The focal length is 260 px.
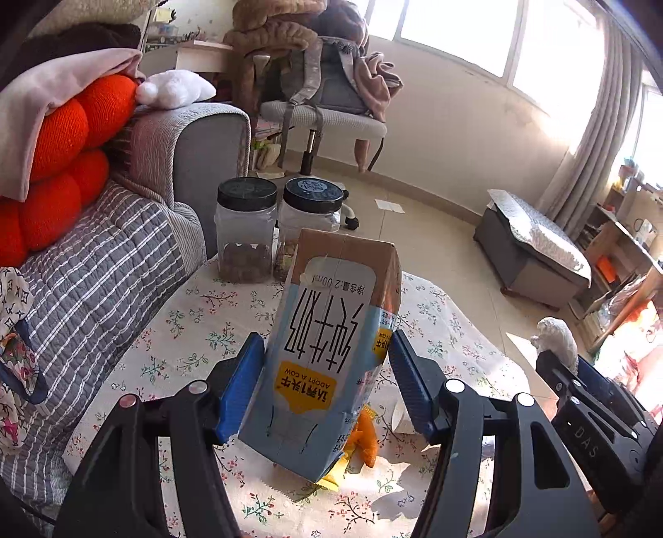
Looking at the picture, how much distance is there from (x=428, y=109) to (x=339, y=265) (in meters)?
1.70

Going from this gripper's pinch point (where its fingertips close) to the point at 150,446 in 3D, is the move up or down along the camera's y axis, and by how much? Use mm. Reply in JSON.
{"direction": "down", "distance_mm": 19}

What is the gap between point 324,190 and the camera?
0.38 meters

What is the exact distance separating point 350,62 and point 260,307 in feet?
3.28

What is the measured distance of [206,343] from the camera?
31.2 centimetres

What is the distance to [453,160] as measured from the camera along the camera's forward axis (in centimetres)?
143.5

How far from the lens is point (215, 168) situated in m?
0.40

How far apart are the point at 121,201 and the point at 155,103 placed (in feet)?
0.53

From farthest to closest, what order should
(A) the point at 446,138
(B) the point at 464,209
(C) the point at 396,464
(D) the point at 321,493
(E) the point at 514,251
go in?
(B) the point at 464,209 > (A) the point at 446,138 > (E) the point at 514,251 > (C) the point at 396,464 > (D) the point at 321,493

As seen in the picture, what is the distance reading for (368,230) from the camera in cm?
118.0

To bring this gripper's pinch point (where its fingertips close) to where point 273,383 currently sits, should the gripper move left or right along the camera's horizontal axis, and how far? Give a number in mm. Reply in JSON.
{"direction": "left", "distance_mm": 23}

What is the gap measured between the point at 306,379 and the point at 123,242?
0.32 meters

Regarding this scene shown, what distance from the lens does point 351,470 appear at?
0.23m

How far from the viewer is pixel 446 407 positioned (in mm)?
67

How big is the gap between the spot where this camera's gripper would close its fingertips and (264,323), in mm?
249

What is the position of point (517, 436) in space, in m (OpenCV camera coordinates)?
(0.056, 0.048, 0.047)

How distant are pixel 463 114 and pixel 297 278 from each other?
1.75m

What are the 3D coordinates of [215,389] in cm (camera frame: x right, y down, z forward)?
(-3.7, 3.8, 7.3)

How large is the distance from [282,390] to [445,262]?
1180mm

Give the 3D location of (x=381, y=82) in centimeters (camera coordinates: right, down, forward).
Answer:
(21.1, -73.9, 76.7)

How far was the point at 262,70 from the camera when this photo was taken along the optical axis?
2.522ft

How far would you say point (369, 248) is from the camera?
4.14 inches

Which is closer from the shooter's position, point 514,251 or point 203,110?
point 203,110

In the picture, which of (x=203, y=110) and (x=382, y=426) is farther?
(x=203, y=110)

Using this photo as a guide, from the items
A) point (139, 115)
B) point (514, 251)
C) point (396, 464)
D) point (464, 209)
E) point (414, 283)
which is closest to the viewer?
point (396, 464)

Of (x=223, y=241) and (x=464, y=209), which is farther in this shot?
(x=464, y=209)

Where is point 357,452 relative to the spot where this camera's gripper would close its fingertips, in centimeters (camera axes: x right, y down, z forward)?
(3.7, 17.5, 11.6)
